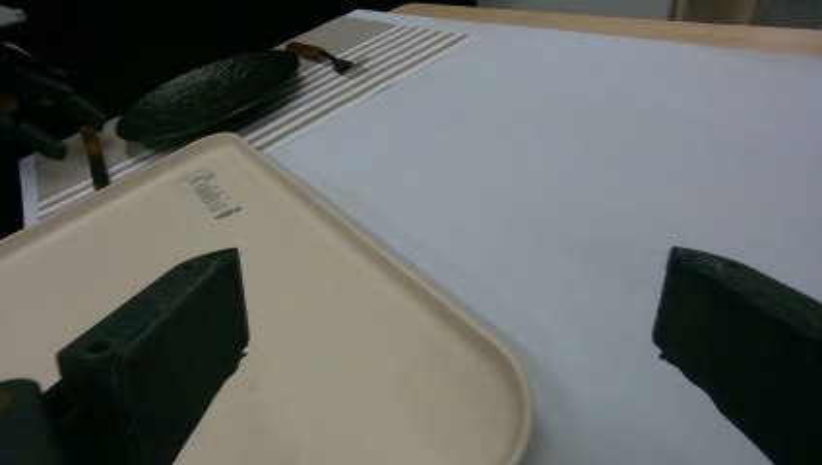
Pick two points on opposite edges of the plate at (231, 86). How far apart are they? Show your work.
True size ≈ 19.8 cm
Edge pixels: (120, 136), (297, 60)
Size in the image = √((297 − 120)² + (136 − 60)²) = 193 px
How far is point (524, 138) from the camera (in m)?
0.292
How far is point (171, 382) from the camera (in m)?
0.066
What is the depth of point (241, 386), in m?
0.190
